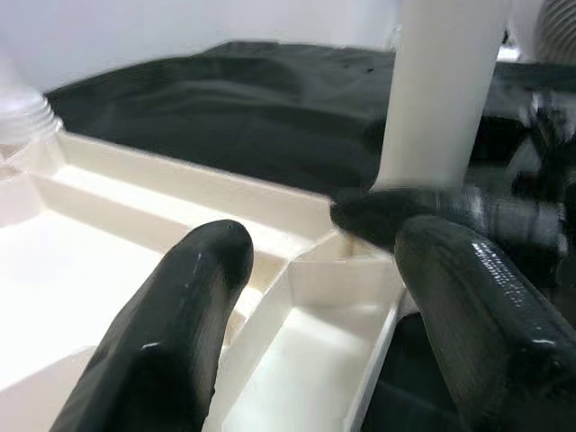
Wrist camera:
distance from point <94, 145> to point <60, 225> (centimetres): 7
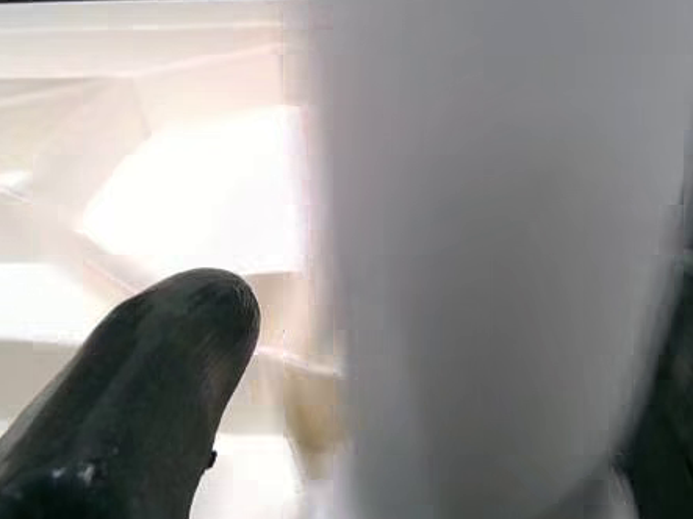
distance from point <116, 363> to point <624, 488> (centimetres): 6
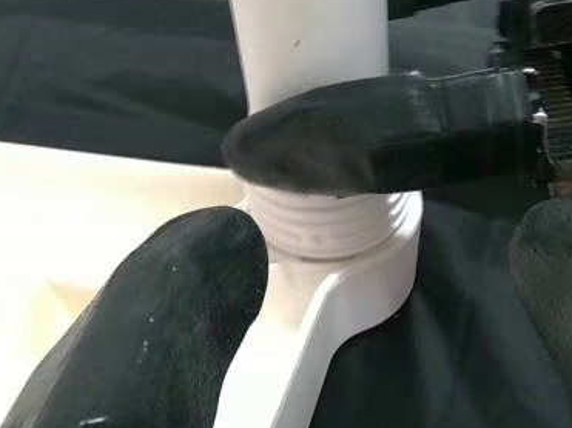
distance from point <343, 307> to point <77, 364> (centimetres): 13
